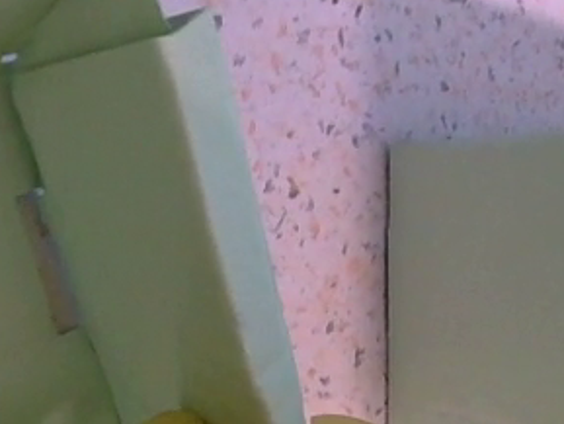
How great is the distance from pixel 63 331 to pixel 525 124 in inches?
5.08

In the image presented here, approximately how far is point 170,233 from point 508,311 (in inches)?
2.78

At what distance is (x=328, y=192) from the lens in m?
0.14

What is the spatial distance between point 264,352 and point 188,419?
0.61 inches

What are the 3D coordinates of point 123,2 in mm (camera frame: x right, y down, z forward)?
(-17, -22, 80)

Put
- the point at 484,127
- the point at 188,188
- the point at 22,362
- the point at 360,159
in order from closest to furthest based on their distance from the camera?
the point at 188,188 < the point at 22,362 < the point at 360,159 < the point at 484,127

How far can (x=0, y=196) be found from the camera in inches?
3.80

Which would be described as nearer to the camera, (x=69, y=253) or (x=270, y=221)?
(x=69, y=253)

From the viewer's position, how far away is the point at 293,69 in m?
0.14

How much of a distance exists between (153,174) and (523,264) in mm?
72

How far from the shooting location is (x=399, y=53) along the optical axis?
0.507 feet

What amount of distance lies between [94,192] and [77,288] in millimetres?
17

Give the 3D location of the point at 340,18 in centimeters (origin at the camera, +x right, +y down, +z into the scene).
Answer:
(1.1, -3.7, 14.3)

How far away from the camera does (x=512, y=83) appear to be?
18.4 cm

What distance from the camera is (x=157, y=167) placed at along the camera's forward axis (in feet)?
0.26

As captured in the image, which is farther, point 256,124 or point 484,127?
point 484,127

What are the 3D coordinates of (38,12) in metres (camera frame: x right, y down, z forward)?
(-0.028, -0.023, 0.085)

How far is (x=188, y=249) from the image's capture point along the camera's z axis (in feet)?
0.26

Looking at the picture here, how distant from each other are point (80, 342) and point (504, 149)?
2.96 inches

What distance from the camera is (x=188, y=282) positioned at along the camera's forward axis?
8.2 centimetres

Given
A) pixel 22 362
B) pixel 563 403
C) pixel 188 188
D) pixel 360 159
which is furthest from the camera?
pixel 360 159

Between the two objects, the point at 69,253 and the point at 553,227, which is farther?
the point at 553,227

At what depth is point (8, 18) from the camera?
0.270 feet
